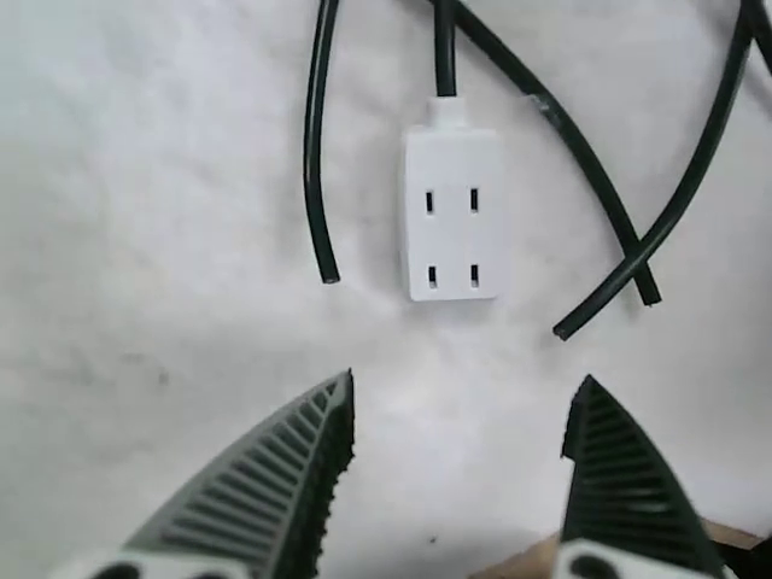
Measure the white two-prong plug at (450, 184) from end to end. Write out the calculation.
Physical span: about 6.0 cm
Opposite edges: (447, 98), (455, 298)
Span in the image = sqrt((455 - 447)^2 + (298 - 98)^2) = 200 px
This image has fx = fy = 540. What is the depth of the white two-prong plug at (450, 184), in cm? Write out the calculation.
Depth = focal length * physical span / span in the image = 540 * 6.0 / 200 = 16.2 cm
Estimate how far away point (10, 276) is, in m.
0.185
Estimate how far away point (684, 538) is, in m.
0.080
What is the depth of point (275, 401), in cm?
19.6
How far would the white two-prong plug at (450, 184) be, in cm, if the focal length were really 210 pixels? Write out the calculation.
Depth = focal length * physical span / span in the image = 210 * 6.0 / 200 = 6.3 cm
